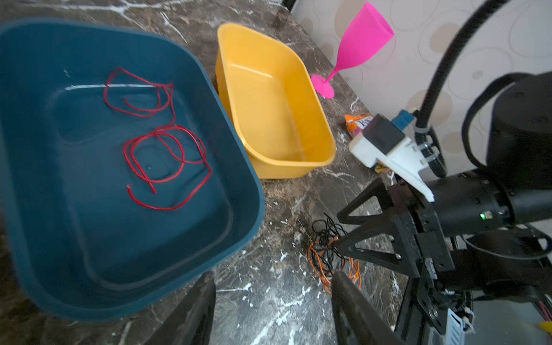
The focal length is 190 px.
1. If the blue tray at (102,253) stays put, which way does the yellow plastic tray at (267,94) go to reach it, right or left?
left
2. Direction in the image for moving the yellow plastic tray at (267,94) to the blue tray at (102,253)? Answer up or down.
down
3. Answer farther or closer: relative to the camera, which way must the blue tray at (102,253) move to reach the yellow plastic tray at (267,94)?
farther
